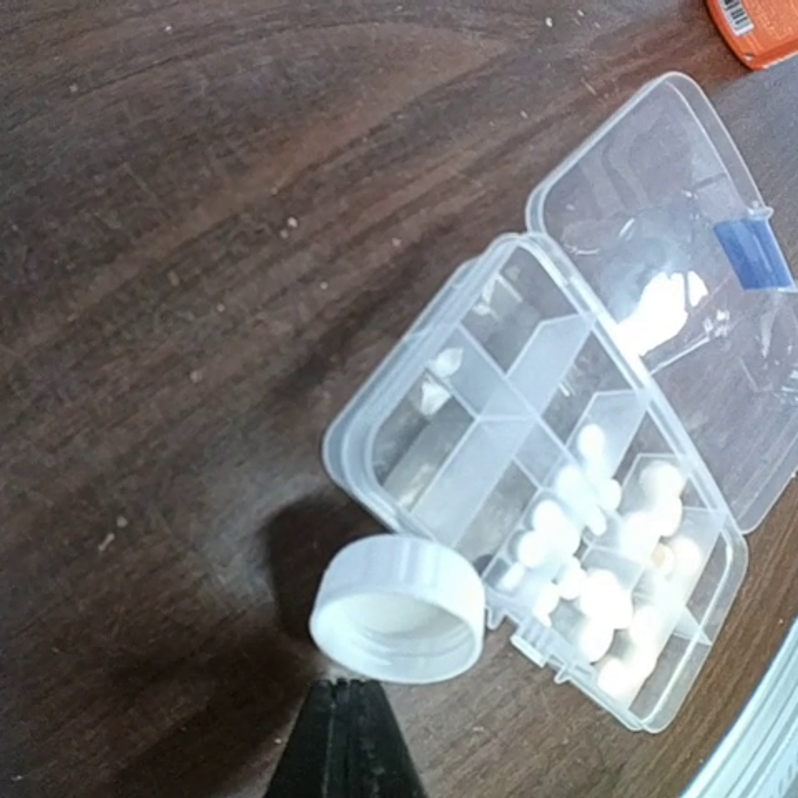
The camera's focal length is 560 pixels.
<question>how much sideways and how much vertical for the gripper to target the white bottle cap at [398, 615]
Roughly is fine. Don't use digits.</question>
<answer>Nine millimetres to the right, sixteen millimetres up.</answer>
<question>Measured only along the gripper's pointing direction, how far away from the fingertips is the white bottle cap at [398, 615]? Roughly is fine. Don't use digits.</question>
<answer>Eight millimetres.</answer>
